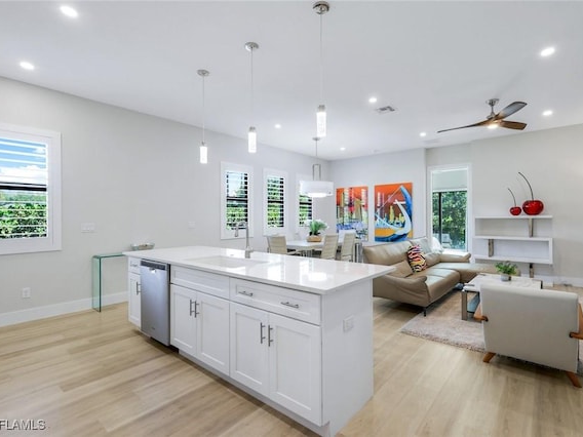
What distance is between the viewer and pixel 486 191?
6254 millimetres

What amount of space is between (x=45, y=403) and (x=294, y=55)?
3628 mm

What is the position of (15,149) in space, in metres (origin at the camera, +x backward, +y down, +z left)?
(-3.81, -0.86, 3.41)

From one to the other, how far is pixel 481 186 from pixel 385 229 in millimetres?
2372

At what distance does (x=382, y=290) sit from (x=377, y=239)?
3.83 meters

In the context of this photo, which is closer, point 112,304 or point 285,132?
point 112,304

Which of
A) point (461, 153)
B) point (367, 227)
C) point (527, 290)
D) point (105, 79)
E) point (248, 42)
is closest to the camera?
point (527, 290)

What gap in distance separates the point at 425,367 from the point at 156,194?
4578mm

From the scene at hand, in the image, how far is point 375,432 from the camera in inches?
71.8

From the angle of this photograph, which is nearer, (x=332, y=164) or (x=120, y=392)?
(x=120, y=392)

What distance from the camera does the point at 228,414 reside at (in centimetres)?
203

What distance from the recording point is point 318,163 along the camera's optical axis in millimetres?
8358

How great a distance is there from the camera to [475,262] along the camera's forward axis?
20.9 ft

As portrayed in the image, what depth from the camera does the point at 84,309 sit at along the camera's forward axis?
4.33 meters

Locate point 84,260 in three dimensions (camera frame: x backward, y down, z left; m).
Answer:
(-4.33, 0.59, 2.93)

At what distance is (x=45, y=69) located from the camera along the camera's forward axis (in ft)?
11.4

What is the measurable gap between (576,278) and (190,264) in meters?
6.79

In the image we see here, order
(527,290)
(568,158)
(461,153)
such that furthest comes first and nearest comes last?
(461,153) → (568,158) → (527,290)

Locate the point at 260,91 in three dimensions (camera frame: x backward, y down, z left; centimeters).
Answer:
(-398, -170, 41)

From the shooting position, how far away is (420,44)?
284cm

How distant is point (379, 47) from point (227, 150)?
386 centimetres

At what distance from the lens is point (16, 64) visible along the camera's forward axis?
11.1 feet
